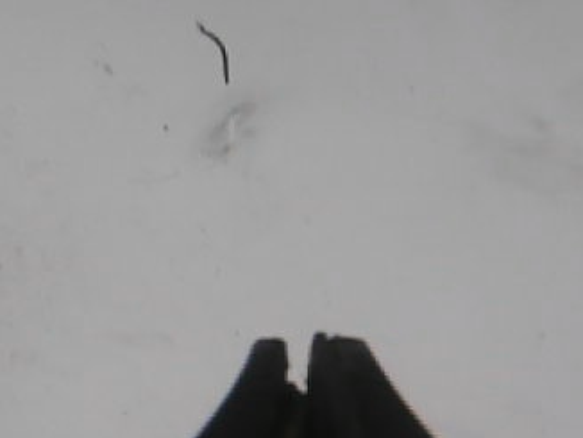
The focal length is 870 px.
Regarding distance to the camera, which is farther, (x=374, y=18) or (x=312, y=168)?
(x=374, y=18)

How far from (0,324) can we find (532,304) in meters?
0.201

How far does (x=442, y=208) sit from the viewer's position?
355mm

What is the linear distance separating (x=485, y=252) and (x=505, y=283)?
1.4 cm

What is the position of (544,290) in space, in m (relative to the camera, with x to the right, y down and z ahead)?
(0.098, 0.028, 0.339)

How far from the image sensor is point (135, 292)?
1.110 feet

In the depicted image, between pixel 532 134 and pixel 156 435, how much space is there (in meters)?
0.195

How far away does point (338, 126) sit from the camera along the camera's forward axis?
1.221ft

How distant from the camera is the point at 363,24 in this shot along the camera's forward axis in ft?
1.298

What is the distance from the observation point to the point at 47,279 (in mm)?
341

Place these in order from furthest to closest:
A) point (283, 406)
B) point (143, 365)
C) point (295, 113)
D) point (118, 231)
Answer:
point (295, 113) → point (118, 231) → point (143, 365) → point (283, 406)

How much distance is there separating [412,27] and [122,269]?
0.553ft

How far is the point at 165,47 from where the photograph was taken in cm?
38.9

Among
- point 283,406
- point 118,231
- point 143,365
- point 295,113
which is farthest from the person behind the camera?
point 295,113

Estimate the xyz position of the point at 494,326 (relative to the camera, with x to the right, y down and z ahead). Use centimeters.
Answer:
(7.7, 4.1, 33.3)

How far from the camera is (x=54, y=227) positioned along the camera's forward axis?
1.148ft

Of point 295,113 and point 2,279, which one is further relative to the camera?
point 295,113

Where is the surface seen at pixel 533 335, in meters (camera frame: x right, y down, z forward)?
(0.092, 0.044, 0.331)

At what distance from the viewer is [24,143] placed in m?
0.367

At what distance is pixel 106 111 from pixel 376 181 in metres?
0.118

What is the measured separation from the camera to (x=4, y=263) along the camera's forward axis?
1.127 ft

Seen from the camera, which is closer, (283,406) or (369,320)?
(283,406)

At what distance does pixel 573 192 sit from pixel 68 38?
22.7 centimetres
